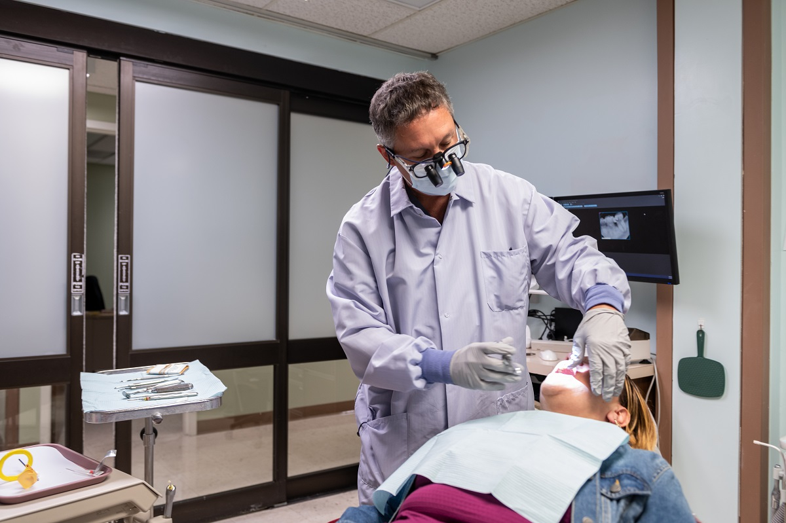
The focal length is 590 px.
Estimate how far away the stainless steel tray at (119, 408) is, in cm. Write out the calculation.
Endpoints: (81, 400), (225, 386)
Real size ≈ 39.3 cm
Apparent size = √((225 - 81)² + (400 - 386)²) = 145 px
Depth = focal length · real size / apparent size = 590 · 39.3 / 145 = 159.9 cm
